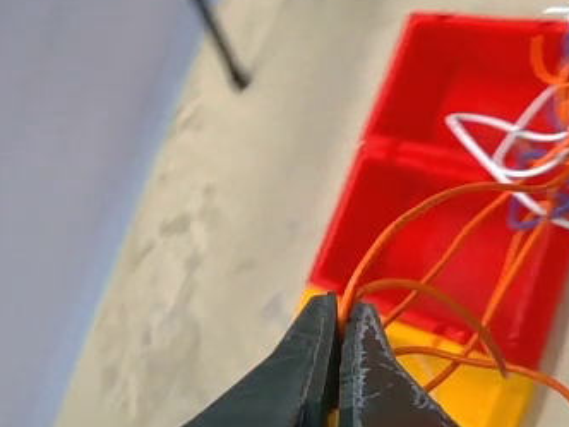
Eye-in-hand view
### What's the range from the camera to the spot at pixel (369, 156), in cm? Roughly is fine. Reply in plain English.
The distance between the lens and the spot at pixel (369, 156) is 53 centimetres.

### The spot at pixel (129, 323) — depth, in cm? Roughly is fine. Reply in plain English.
In camera coordinates, the spot at pixel (129, 323) has a depth of 76 centimetres.

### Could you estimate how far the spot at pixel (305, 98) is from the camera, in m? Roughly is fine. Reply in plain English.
The camera sees the spot at pixel (305, 98) at a depth of 0.70 metres.

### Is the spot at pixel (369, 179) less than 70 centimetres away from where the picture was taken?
yes

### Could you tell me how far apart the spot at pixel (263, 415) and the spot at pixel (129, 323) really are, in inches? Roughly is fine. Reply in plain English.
A string stretched from the spot at pixel (263, 415) to the spot at pixel (129, 323) would measure 28 inches.

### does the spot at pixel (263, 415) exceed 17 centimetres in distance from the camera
no

